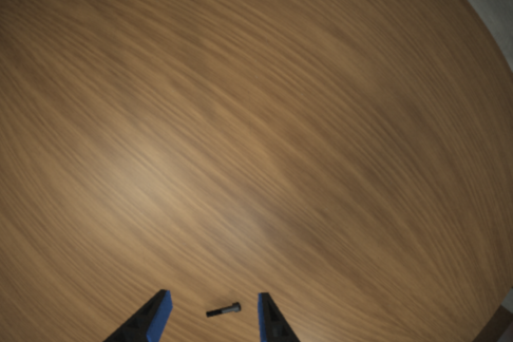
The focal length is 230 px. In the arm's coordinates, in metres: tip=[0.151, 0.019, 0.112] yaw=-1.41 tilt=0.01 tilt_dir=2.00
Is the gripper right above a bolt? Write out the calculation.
Bolt: pixel (224, 309)
Where the gripper would land: (222, 253)
Error right in the picture ≈ -0.001 m
Error up in the picture ≈ -0.056 m
Picture right, in the arm's axes = (cos(yaw), sin(yaw)) = (cos(-1.41), sin(-1.41)) = (0.160, -0.987)
Picture up, in the arm's axes = (-sin(yaw), cos(yaw)) = (0.987, 0.160)
Move = error right * picture right + error up * picture up = -0.001 * (0.160, -0.987) + (-0.056) * (0.987, 0.160) = (-0.055, -0.008) m
Target = tip + move = (0.151, 0.019) + (-0.055, -0.008) = (0.096, 0.011) m
Distance to move = sqrt((-0.055)^2 + (-0.008)^2) = 0.056 m
Lined up (within 0.02 m)? 0.056 >= 0.02, so no
